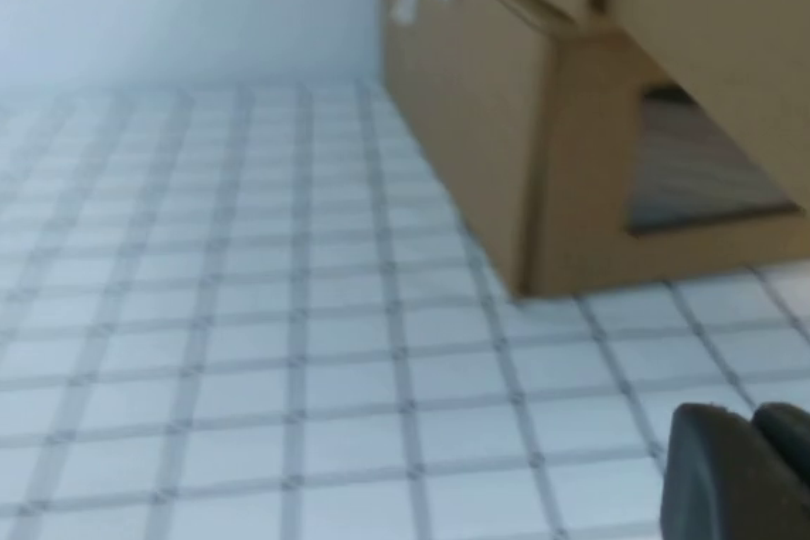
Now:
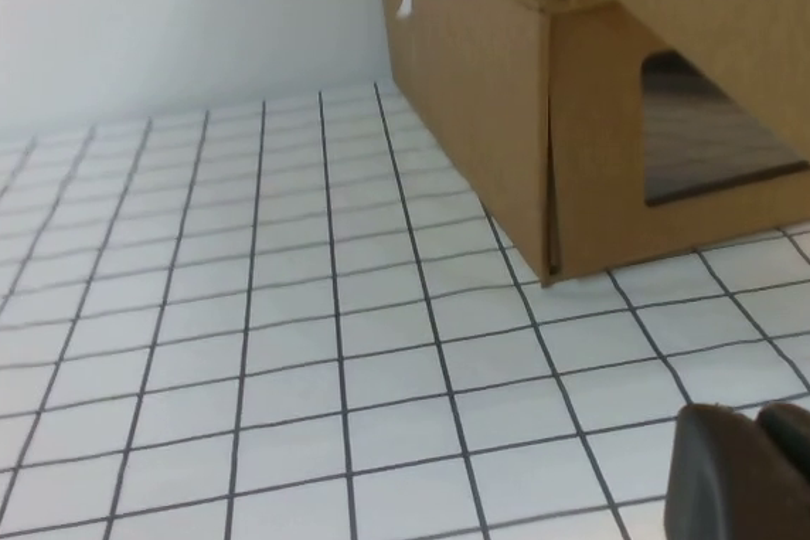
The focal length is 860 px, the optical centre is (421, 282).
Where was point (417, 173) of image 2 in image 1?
[396, 178]
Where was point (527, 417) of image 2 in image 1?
[484, 435]
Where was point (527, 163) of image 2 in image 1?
[508, 178]
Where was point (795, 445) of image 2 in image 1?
on the gripper
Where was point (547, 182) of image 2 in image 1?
[526, 199]
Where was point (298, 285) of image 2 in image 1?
[263, 279]
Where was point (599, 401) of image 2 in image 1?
[558, 426]
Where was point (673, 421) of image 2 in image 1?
[631, 453]
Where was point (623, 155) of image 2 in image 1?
[605, 179]
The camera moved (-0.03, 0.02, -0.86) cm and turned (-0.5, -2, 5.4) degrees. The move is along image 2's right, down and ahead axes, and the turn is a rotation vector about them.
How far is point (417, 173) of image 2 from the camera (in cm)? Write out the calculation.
In image 1: (396, 178)
Lens distortion: small
Corrected for the turn = (396, 178) rotated by (0.5, 2, -5.4) degrees = (416, 172)
Parallax in x = 416 − 417 = -1 px, too small to triangulate
Depth ≈ 59.6 cm
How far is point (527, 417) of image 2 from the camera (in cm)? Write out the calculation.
In image 1: (484, 435)
Lens distortion: small
Corrected for the turn = (484, 435) rotated by (0.5, 2, -5.4) degrees = (528, 420)
Parallax in y = 420 − 417 = 3 px, too small to triangulate
Depth ≈ 37.8 cm
